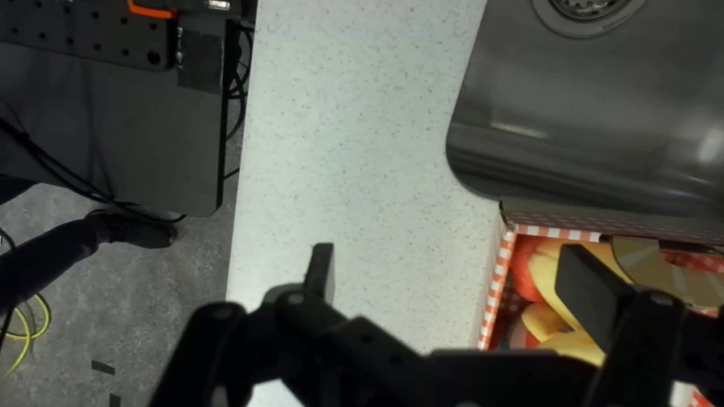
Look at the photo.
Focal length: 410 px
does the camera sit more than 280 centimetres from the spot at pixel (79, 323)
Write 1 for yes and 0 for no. 0
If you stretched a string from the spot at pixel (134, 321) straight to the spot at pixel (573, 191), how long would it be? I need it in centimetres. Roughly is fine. 147 centimetres
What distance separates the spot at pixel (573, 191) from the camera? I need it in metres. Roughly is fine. 0.31 metres
